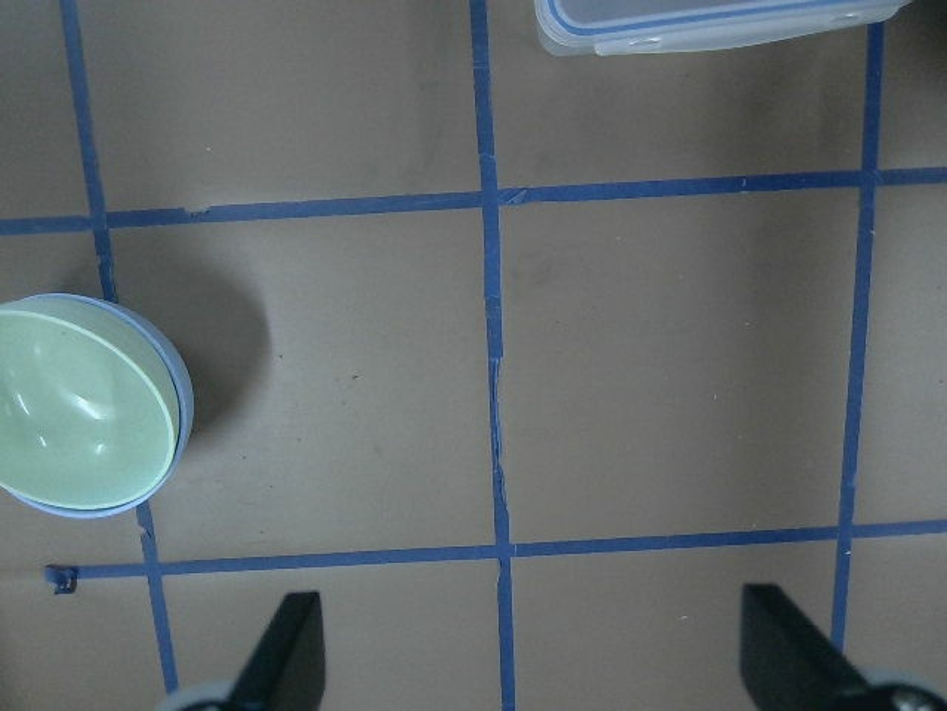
Lateral shift needed to align the end effector with the green bowl @ (91,414) in metres? Answer in a sentence.
Answer:
Measured sideways from the fingers, the position of the green bowl @ (91,414) is 0.254 metres to the left.
Question for the scene: gripper goes 0.6 metres ahead in its facing direction — is the green bowl @ (91,414) still beyond it? Yes or no?
Answer:
no
